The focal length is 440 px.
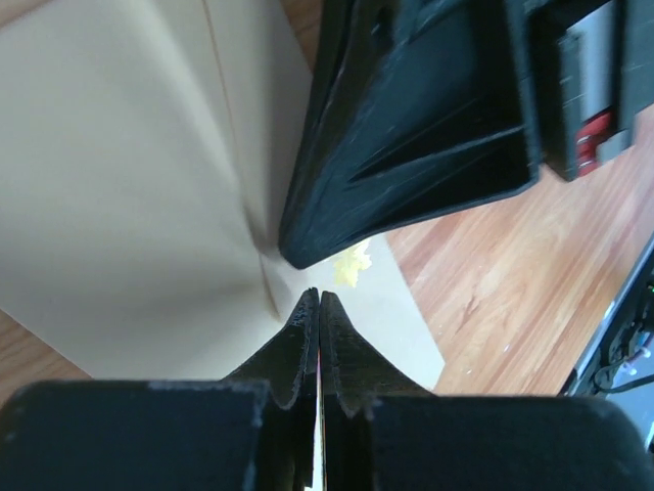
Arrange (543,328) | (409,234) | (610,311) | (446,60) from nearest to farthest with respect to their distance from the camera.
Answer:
(446,60) → (409,234) → (543,328) → (610,311)

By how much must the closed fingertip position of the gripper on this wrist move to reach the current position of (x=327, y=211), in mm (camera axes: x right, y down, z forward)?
(3, -29, -19)

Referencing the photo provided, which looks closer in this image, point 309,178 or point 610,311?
point 309,178

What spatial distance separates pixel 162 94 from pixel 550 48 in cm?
9.4

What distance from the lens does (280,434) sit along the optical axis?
4.3cm

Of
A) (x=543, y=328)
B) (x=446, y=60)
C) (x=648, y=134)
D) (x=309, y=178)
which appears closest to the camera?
(x=446, y=60)

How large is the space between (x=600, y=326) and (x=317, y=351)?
1.516 feet

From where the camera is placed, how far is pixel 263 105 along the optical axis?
0.14 m

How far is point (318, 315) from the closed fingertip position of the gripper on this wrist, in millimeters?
32

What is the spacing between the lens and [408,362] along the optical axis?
0.23 m

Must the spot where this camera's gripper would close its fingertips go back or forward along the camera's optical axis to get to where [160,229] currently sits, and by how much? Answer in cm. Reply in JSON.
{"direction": "back", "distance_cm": 2.3}

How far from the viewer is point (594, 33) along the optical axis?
0.09 metres

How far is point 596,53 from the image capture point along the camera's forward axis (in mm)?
90

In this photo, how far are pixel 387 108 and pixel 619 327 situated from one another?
18.90 inches

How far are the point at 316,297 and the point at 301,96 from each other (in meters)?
0.07

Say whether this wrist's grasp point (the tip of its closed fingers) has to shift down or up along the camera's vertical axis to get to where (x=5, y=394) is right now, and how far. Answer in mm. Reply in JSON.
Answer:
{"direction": "down", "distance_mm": 19}

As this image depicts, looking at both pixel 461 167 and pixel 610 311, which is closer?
pixel 461 167

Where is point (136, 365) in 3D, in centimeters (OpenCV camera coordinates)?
(-5.7, 3.6, 13.0)

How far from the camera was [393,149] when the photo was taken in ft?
0.40

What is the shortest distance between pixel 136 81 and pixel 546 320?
0.33m

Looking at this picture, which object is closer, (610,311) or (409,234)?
(409,234)

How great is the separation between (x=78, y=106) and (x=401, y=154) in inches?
3.23

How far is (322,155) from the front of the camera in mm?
118

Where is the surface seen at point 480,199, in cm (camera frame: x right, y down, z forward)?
(4.5, -1.3, 12.9)

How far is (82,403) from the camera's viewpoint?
0.106 ft

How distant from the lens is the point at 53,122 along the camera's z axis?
0.338ft

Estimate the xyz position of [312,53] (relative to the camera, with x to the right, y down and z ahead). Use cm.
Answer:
(-0.5, -6.3, 14.6)
